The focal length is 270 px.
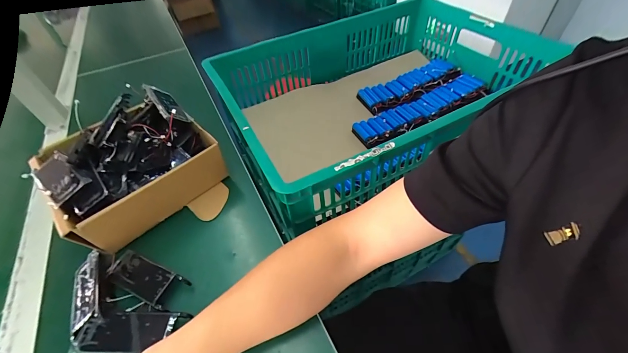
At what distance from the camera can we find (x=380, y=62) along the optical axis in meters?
0.80

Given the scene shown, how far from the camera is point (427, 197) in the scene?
262 mm

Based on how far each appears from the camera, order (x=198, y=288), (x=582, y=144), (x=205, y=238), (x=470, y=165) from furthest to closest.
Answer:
(x=205, y=238) > (x=198, y=288) > (x=470, y=165) > (x=582, y=144)

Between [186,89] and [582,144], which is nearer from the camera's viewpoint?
[582,144]

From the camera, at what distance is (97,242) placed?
1.153 feet

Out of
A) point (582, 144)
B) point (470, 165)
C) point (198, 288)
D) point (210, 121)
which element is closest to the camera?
point (582, 144)

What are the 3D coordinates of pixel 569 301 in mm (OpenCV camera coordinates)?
(204, 99, 217)

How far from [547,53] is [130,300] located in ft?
3.20

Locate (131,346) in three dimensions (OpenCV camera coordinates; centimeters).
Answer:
(-18.9, 17.7, 28.3)

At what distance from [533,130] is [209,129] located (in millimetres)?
590

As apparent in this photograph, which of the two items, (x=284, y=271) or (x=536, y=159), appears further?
(x=284, y=271)

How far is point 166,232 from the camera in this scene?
0.40 meters

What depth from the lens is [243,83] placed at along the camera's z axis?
2.372 feet

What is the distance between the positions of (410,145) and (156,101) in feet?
1.35

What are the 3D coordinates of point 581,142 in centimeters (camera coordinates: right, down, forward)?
(19.1, -2.5, 19.4)

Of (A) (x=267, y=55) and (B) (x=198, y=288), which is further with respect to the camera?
(A) (x=267, y=55)

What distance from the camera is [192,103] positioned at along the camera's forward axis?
71.0cm

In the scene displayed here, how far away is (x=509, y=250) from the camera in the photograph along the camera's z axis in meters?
0.24

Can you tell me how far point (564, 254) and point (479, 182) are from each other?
0.08m

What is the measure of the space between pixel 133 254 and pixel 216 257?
0.11 metres

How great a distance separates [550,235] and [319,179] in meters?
0.24

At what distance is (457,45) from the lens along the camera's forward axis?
2.382 ft

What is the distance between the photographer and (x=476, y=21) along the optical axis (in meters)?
0.64
